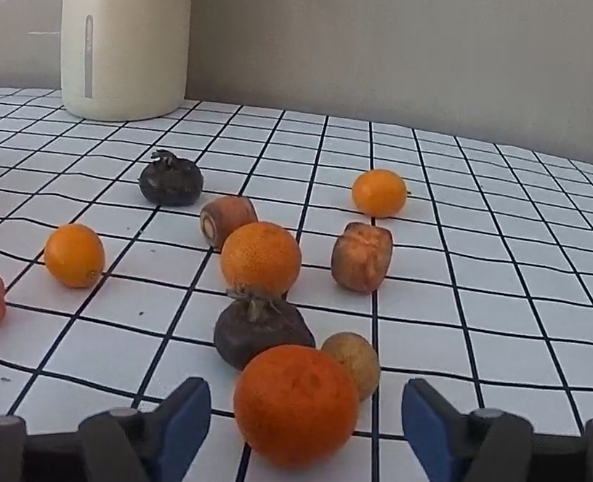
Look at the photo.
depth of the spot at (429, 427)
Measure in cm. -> 10.2 cm
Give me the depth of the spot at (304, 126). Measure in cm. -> 53.7 cm
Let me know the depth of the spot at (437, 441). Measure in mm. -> 96 mm
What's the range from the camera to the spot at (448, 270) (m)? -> 0.318 m
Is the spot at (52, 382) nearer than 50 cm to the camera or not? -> yes
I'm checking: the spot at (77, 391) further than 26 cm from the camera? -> no
